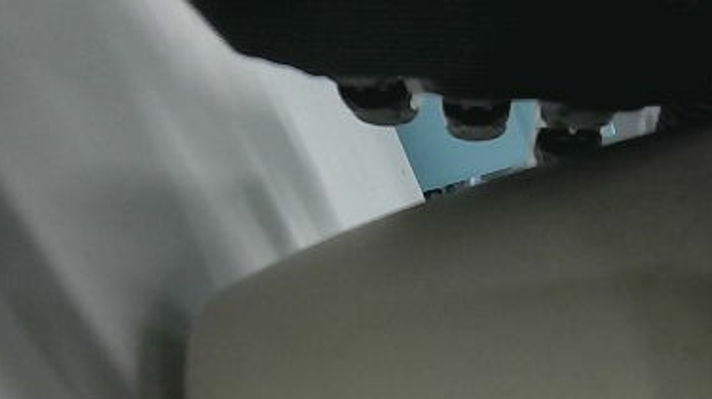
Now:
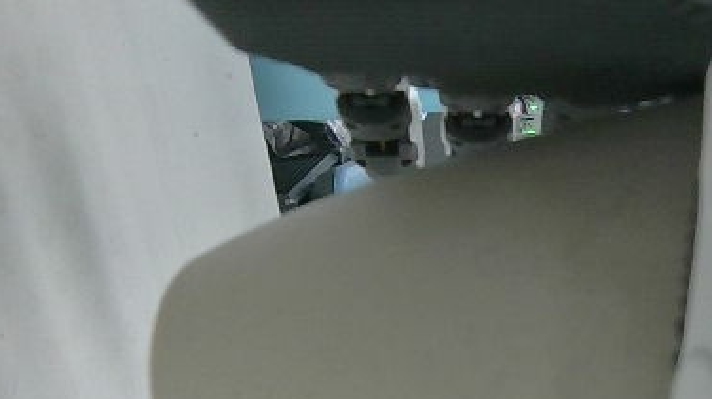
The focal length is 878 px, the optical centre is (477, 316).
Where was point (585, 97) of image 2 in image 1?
on the gripper
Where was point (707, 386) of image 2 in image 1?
moved
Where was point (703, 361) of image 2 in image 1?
moved
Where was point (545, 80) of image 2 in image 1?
on the gripper
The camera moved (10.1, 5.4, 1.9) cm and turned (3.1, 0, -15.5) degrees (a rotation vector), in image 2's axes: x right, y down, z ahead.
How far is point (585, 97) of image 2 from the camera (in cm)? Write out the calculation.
Match in image 1: it moves with the camera, so can't triangulate
Depth ≈ 10.4 cm
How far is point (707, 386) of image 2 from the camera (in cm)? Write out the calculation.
Match in image 1: it moved, so can't triangulate
Depth ≈ 8.5 cm
